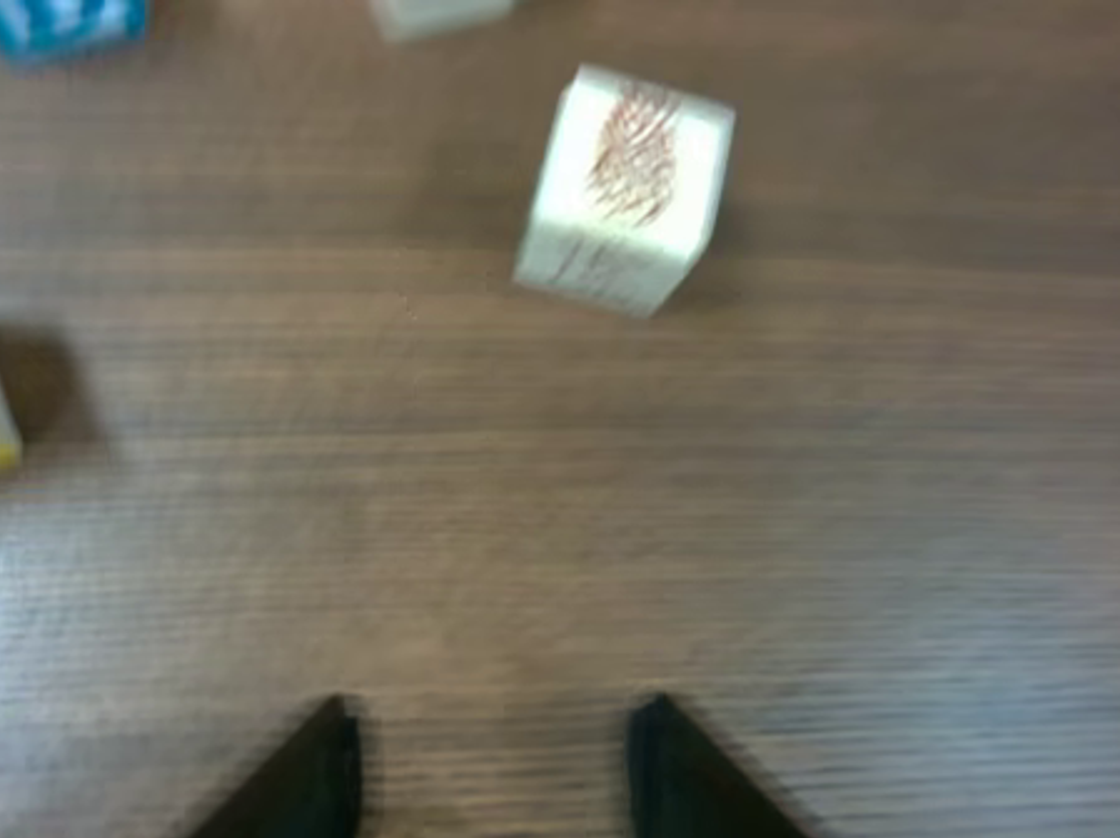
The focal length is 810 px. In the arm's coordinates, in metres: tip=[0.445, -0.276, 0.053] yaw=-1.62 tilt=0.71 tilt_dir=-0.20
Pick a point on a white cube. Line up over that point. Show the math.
White cube: at (639, 145)
Spot straight below the gripper: (458, 706)
Offset right in the image ~ 0.028 m
Offset up in the image ~ 0.098 m
Image right, in the arm's axes = (cos(yaw), sin(yaw)) = (cos(-1.62), sin(-1.62)) = (-0.049, -0.999)
Image up, in the arm's axes = (-sin(yaw), cos(yaw)) = (0.999, -0.049)
Move = offset right * image right + offset up * image up = 0.028 * (-0.049, -0.999) + 0.098 * (0.999, -0.049) = (0.097, -0.033) m
New position = tip + move = (0.445, -0.276) + (0.097, -0.033) = (0.542, -0.309) m
Length of the move = sqrt(0.097**2 + (-0.033)**2) = 0.102 m
Already lined up (within 0.02 m)? 0.102 >= 0.02, so no
